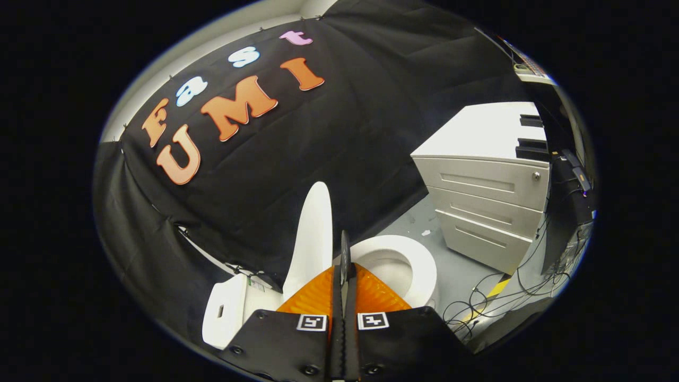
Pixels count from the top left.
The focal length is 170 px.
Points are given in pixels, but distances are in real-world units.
Please estimate how far the spot at pixel <250, 291> lies from the spot at pixel <310, 142>. No need to be exact. 961 millimeters
ok so the spot at pixel <219, 262> and the spot at pixel <250, 291>, which one is further away from the camera in this shot the spot at pixel <219, 262>
how far is it the spot at pixel <269, 281> to the spot at pixel <383, 138>
No need to be exact. 1754 millimeters
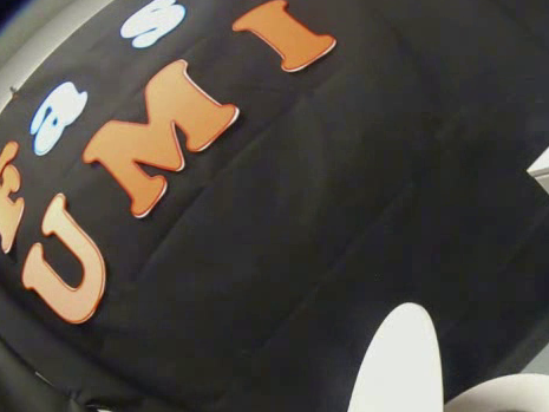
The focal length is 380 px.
Please estimate how far the spot at pixel <358, 252> lies from the spot at pixel <416, 85>. No need to be exact. 606 millimeters
how far is it the spot at pixel <503, 133> to the spot at pixel <389, 128>
No need to be exact. 376 millimeters
